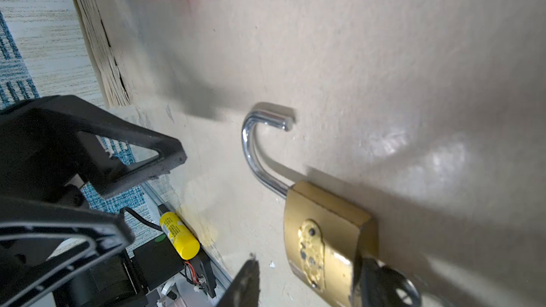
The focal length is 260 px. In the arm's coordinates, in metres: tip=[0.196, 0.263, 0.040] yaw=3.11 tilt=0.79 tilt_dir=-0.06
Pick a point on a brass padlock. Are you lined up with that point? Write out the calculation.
Brass padlock: pixel (331, 231)
Going straight down, the gripper lands at: (325, 260)
Offset right in the picture ~ 0.001 m
Offset up in the picture ~ 0.013 m
Picture right, in the arm's axes = (cos(yaw), sin(yaw)) = (cos(3.11), sin(3.11)) = (-1.000, 0.032)
Picture up, in the arm's axes = (-sin(yaw), cos(yaw)) = (-0.032, -1.000)
Move = offset right * picture right + offset up * picture up = 0.001 * (-1.000, 0.032) + 0.013 * (-0.032, -1.000) = (-0.001, -0.013) m
New position = tip + move = (0.196, 0.263) + (-0.001, -0.013) = (0.195, 0.250) m
Length of the move = sqrt((-0.001)**2 + (-0.013)**2) = 0.013 m
Lined up (within 0.02 m)? 0.013 < 0.02, so yes
